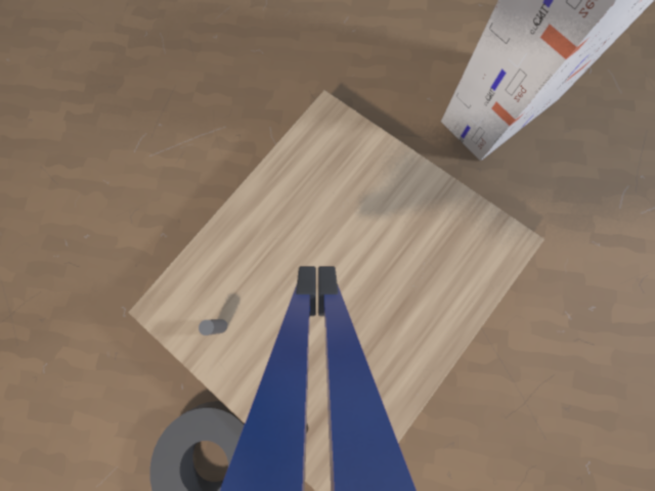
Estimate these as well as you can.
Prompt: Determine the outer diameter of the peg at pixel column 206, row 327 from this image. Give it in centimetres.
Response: 0.9

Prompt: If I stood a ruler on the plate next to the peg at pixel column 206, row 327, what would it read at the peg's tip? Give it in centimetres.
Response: 2.4

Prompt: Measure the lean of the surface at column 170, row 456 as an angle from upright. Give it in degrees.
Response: 90

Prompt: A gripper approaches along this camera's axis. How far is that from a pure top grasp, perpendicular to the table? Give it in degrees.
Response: 12

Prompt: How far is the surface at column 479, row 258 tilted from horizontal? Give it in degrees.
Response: 0

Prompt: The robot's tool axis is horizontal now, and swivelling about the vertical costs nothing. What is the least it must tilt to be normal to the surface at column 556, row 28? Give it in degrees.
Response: 0

